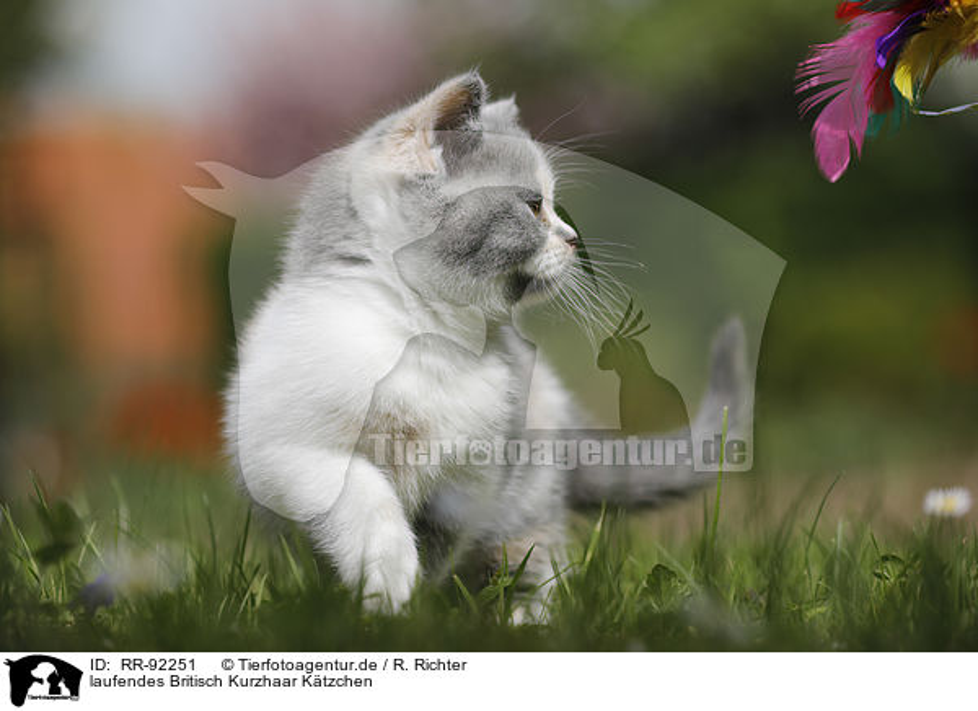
| the grey and white kitten at pixel (421, 351) distance to camera | 0.569 m |
